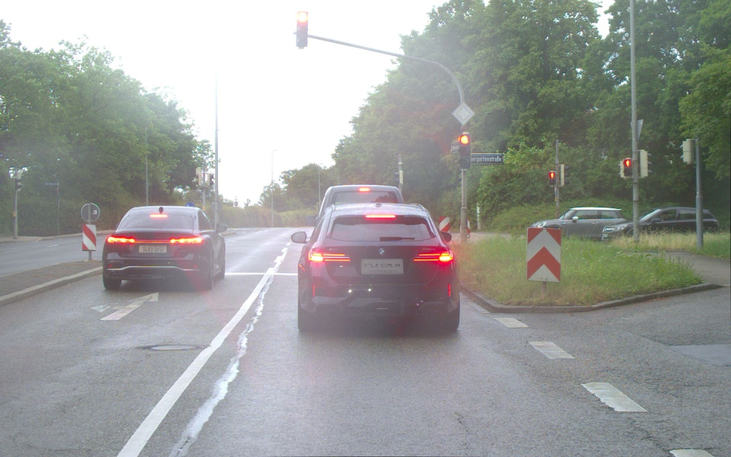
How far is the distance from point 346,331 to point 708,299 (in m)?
8.00

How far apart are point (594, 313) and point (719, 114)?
13.9 meters

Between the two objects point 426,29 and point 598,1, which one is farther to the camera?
point 426,29

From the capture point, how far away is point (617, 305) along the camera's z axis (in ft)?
60.5

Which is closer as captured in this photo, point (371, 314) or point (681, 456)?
point (681, 456)

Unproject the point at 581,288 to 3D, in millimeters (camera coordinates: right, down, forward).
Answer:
(3114, 911, 18580)

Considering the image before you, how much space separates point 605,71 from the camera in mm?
63583

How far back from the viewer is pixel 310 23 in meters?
29.8

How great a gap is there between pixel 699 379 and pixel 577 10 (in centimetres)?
5988

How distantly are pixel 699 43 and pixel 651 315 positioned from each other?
137 feet

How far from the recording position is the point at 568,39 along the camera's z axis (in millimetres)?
70223

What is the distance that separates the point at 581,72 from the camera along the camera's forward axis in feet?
238

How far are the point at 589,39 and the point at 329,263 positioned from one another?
194ft

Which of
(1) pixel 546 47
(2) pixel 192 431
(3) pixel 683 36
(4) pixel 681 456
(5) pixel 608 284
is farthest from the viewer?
(1) pixel 546 47

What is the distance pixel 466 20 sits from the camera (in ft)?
253

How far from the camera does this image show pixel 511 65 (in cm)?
7121

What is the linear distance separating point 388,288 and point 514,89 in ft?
185

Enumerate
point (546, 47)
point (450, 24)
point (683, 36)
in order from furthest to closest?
point (450, 24)
point (546, 47)
point (683, 36)

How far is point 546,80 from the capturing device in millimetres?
68612

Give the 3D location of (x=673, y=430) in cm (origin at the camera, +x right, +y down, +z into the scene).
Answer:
(215, 142, 903)

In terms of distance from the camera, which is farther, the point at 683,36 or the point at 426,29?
the point at 426,29

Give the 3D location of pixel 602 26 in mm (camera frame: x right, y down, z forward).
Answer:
(13064, -10692, 71183)

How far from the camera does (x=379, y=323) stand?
47.5 ft
